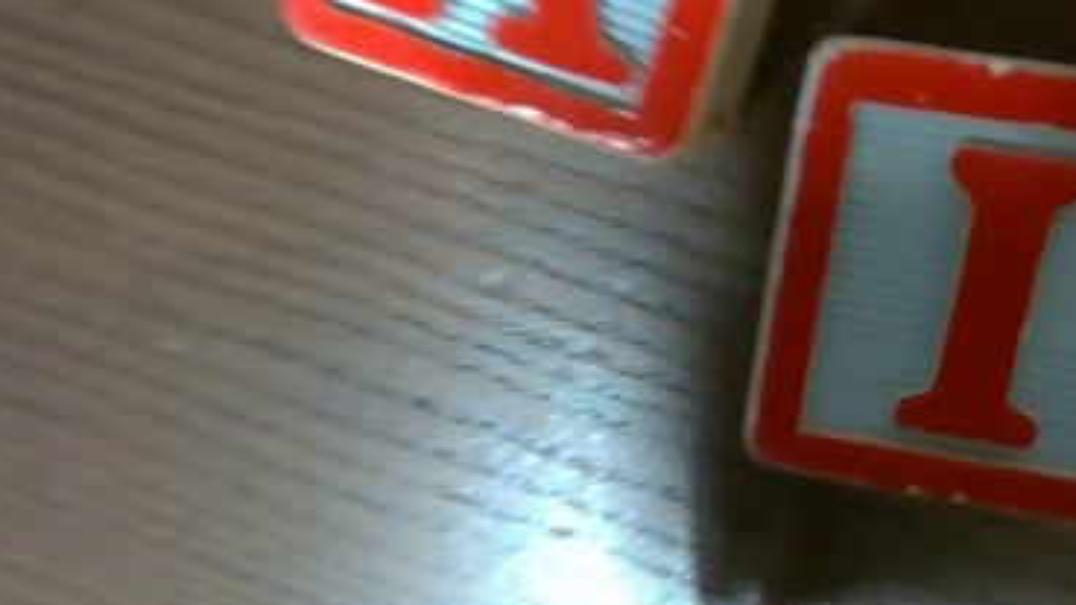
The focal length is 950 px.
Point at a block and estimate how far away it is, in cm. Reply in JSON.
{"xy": [1018, 244], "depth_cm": 6.1}
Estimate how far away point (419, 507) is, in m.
0.11
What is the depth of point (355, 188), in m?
0.10
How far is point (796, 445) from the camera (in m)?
0.07
